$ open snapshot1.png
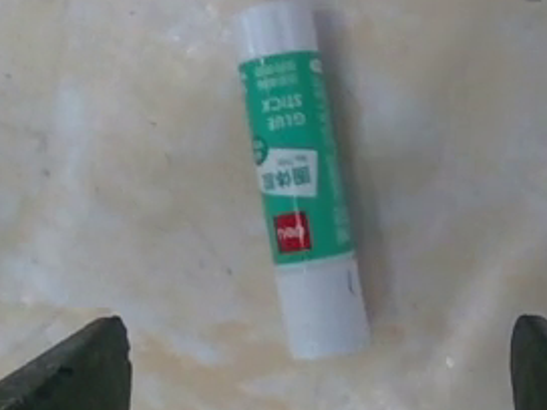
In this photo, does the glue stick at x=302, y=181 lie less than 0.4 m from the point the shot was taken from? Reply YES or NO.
YES.
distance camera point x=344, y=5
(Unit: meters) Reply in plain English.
That's 0.21 m.
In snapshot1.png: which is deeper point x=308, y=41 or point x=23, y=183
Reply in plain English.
Point x=23, y=183 is the farther one.
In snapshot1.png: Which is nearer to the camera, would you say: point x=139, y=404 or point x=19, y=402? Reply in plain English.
Point x=19, y=402 is the nearer one.
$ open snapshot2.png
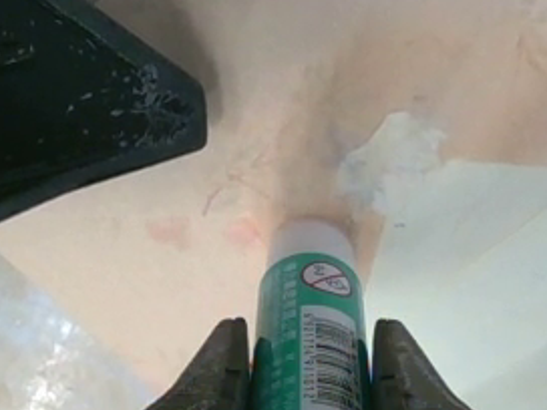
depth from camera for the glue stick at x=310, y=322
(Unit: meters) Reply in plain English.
Roughly 0.13 m.
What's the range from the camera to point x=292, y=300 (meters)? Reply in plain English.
Point x=292, y=300 sits about 0.14 m away.
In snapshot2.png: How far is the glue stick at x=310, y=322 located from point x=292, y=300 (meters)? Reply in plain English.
Estimated: 0.01 m.
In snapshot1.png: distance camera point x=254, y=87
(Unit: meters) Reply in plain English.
Roughly 0.20 m from the viewpoint.
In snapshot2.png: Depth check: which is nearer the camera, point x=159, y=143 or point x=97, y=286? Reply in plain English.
Point x=159, y=143.
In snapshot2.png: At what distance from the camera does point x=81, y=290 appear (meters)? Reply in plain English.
That's 0.19 m.
